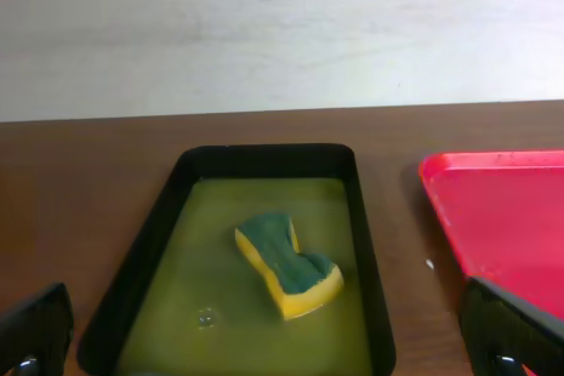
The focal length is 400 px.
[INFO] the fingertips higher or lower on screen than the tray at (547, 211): Lower.
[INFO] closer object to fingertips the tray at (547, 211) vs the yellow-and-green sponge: The yellow-and-green sponge.
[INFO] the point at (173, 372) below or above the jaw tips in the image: Below.
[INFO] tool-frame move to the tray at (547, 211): Right by 26.4 cm, down by 13.3 cm and forward by 24.2 cm.
